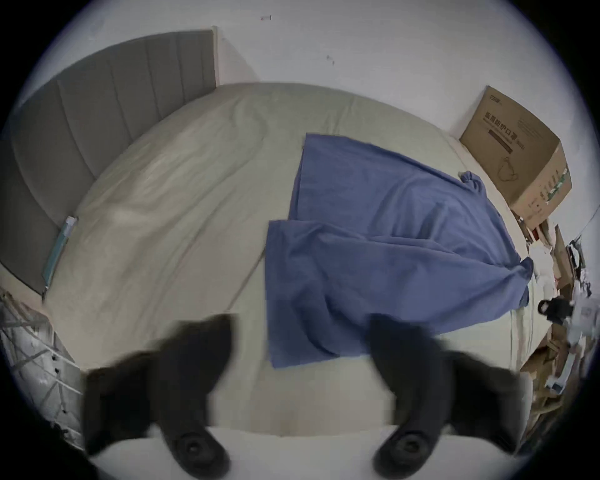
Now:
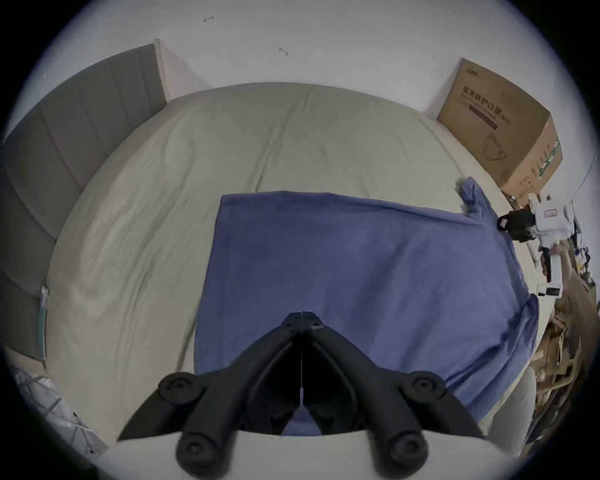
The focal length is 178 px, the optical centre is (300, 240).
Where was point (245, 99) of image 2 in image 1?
[298, 95]
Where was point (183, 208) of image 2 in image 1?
[263, 159]
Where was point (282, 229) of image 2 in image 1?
[346, 185]
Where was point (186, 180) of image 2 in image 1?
[262, 142]
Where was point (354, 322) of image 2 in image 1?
[399, 253]
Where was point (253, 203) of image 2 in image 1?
[323, 166]
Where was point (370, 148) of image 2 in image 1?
[404, 150]
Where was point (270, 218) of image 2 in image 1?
[337, 177]
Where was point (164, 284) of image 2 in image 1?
[246, 206]
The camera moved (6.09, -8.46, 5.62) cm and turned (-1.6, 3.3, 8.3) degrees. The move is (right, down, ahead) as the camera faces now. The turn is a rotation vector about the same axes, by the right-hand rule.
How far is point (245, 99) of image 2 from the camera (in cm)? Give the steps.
Same point in image 1: (298, 95)
Lens distortion: too large to triangulate
Estimated depth: about 43.1 cm
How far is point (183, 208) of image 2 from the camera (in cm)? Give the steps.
Same point in image 1: (263, 159)
Lens distortion: too large to triangulate
Estimated depth: about 19.9 cm
